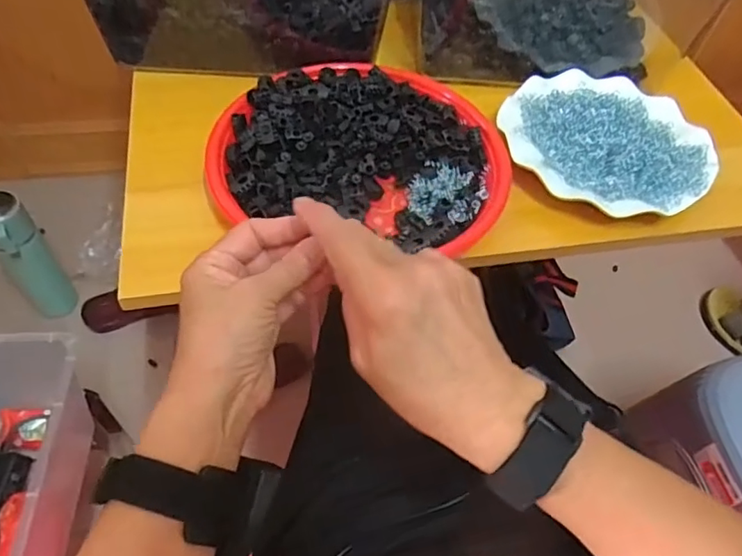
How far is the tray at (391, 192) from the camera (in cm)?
46.7
